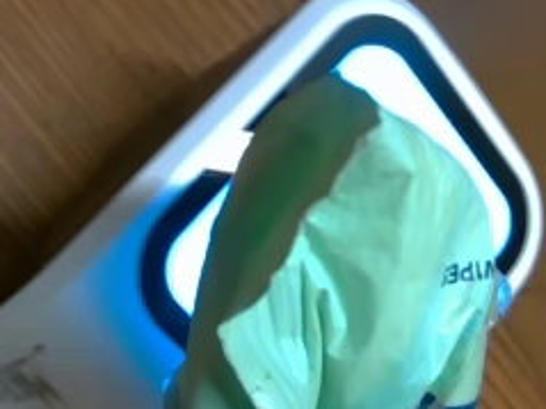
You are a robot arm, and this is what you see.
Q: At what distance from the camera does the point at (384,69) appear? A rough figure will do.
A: About 163mm
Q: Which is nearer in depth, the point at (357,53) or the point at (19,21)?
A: The point at (357,53)
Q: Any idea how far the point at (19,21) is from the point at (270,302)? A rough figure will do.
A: About 162mm
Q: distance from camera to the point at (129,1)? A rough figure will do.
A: About 232mm
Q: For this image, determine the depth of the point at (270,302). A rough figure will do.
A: About 76mm
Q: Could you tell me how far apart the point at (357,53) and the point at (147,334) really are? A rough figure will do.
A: About 73mm
